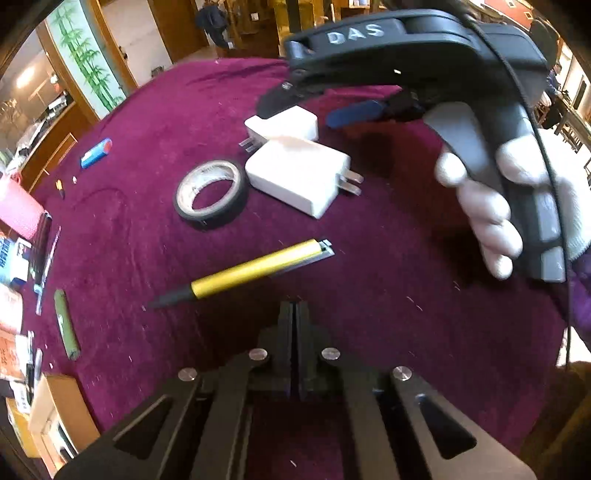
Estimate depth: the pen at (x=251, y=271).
0.135m, roughly.
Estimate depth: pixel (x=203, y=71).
0.330m, roughly.
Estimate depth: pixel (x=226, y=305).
0.134m, roughly.
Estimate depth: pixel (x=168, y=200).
0.179m, roughly.
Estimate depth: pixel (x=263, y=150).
0.152m, roughly.
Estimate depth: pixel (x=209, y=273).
0.145m, roughly.
